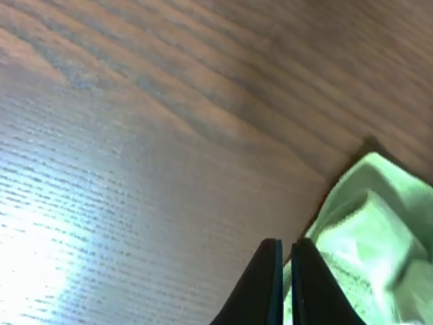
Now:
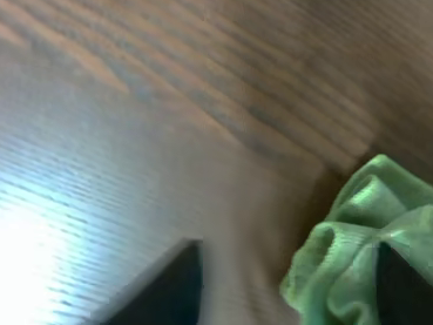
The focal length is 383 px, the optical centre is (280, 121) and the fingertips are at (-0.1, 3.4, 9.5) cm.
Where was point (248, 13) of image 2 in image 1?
out of view
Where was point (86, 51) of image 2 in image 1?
[11, 35]
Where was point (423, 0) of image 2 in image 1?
out of view
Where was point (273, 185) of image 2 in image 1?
[241, 181]
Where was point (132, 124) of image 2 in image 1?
[72, 118]
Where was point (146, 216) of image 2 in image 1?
[95, 222]
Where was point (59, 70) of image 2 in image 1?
out of view
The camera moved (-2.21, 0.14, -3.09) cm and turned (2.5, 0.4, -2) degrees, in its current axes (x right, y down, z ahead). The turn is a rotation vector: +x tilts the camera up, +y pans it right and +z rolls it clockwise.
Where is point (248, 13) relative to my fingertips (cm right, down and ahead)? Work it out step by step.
In image 1: out of view, so can't triangulate
Depth by eye ≈ 25.1 cm
Right of the camera = (x - centre x) * depth / focal length = (248 - 280) * 25.1 / 383 = -2.1 cm
Down from the camera = (y - centre y) * depth / focal length = (13 - 121) * 25.1 / 383 = -7.1 cm
From the fingertips = (right, down, depth) - fingertips = (-2.1, -7.1, 25.1) - (-0.1, 3.4, 9.5) = (-2.0, -10.5, 15.6) cm
Would the fingertips close on that exact spot? no
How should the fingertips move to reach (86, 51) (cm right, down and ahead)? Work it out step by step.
In image 1: (11, 35)
Lens distortion: small
Corrected for the turn = (11, 35) rotated by (-2.5, -0.4, 2) degrees = (12, 43)
Parallax in x = 12 - 86 = -74 px
Pixels from centre = 12 - 280 = -268 px
Depth = (focal length * move right - pixels from centre * move ahead) / parallax = (383 * (-2.21) - (-268) * (-3.09)) / (-74) = (-846.43 - 828.12) / (-74) = -1674.55 / (-74) = 22.6 cm
Right of the camera ≈ -11.6 cm
Down from the camera ≈ -4.2 cm
From the fingertips = (right, down, depth) - fingertips = (-11.6, -4.2, 22.6) - (-0.1, 3.4, 9.5) = (-11.5, -7.6, 13.1) cm
Would the fingertips close on that exact spot? no
